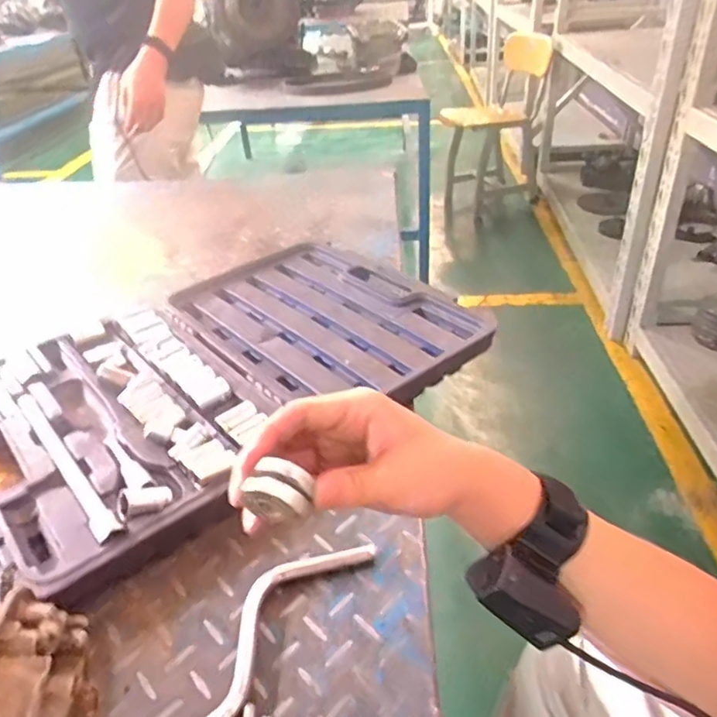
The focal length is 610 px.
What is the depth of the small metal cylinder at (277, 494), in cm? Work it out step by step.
Edges: (239, 490), (314, 490)
True size ≈ 3.6 cm
Size in the image = 314 - 239 = 75 px
Depth = focal length × true size / size in the image = 610 × 3.6 / 75 = 29.3 cm
